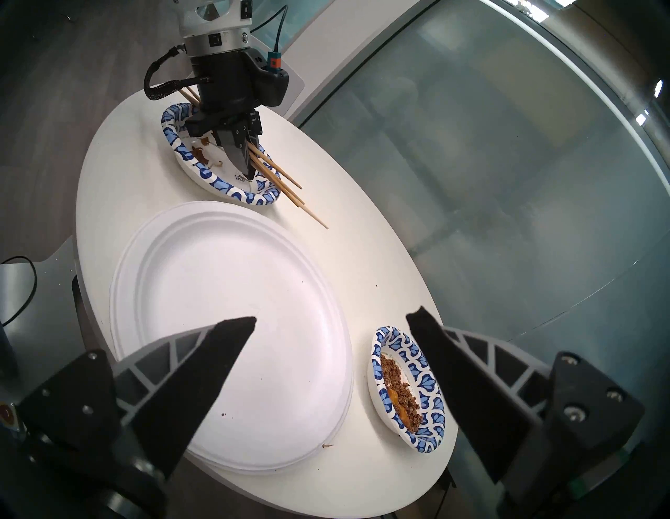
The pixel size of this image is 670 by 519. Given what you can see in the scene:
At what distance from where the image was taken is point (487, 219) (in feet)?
2.773

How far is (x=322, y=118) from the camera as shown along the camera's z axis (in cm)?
129.2

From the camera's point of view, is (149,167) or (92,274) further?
(149,167)

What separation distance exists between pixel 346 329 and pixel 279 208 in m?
0.228

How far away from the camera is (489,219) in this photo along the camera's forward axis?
2.767 ft

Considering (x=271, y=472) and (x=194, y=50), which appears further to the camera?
(x=194, y=50)

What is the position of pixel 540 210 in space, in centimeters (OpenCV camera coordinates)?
(68.4, -14.0, 75.2)

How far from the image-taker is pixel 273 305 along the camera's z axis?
0.280 m

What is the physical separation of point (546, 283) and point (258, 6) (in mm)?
2737

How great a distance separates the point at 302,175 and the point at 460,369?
56.2 centimetres

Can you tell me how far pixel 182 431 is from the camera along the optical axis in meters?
0.067

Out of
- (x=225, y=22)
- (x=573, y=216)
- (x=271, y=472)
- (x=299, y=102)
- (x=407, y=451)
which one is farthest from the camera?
(x=299, y=102)

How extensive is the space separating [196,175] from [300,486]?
1.083ft

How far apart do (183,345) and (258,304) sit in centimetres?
19.0

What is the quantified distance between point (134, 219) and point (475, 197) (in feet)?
3.187

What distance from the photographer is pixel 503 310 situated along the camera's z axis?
798 millimetres

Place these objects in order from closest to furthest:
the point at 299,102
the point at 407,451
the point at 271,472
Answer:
the point at 271,472 → the point at 407,451 → the point at 299,102

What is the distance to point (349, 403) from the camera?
0.272m

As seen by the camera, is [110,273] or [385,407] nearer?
[110,273]

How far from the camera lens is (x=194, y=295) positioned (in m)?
0.215

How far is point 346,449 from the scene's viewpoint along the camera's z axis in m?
0.251

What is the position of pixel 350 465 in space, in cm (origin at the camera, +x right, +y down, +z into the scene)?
(2.0, 22.7, 24.2)

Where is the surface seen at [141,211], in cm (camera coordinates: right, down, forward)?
(-18.7, -4.1, 23.0)
